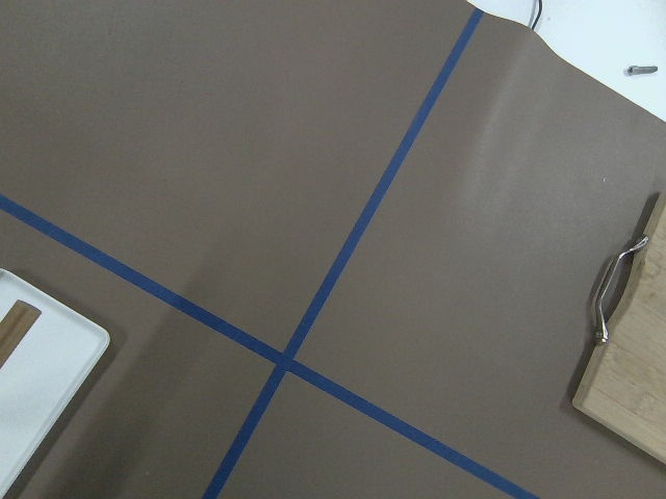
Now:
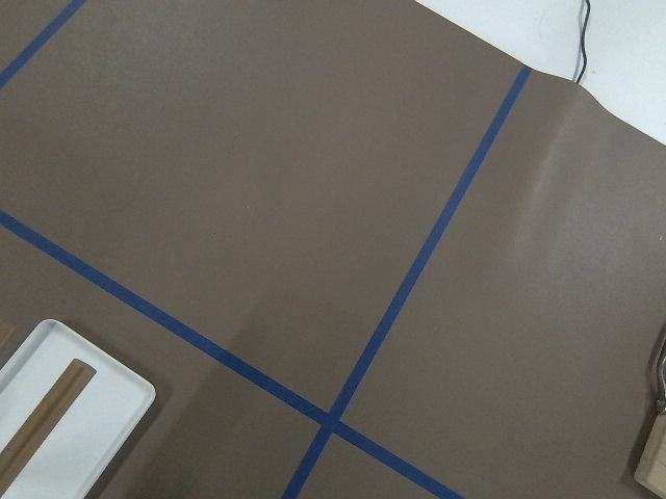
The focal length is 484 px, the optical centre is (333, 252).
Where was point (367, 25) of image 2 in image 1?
out of view
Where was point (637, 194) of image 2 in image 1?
[583, 138]
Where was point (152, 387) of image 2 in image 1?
[106, 332]
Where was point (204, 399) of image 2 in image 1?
[159, 343]
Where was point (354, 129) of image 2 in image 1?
[304, 73]
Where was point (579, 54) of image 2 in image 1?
[534, 0]
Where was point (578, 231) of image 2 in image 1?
[525, 174]
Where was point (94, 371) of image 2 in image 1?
[38, 312]
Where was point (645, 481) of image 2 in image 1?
[582, 406]
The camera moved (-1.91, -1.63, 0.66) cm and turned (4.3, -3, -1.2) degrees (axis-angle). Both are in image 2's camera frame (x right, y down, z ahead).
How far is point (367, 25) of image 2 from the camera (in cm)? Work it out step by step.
Match in image 1: out of view, so can't triangulate
Depth by eye ≈ 48.2 cm
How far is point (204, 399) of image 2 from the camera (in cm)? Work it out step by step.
Match in image 1: (159, 343)
Lens distortion: small
Corrected for the turn = (159, 343) rotated by (-4.3, 3, 1.2) degrees = (182, 376)
Shift in y = 376 − 399 = -23 px
Pixels from centre = 376 − 252 = 124 px
Depth = (focal length × move down − pixels from centre × move ahead) / shift = (484 × (-1.63) − 124 × 0.66) / (-23) = (-788.92 − 81.84) / (-23) = -870.76 / (-23) = 37.9 cm
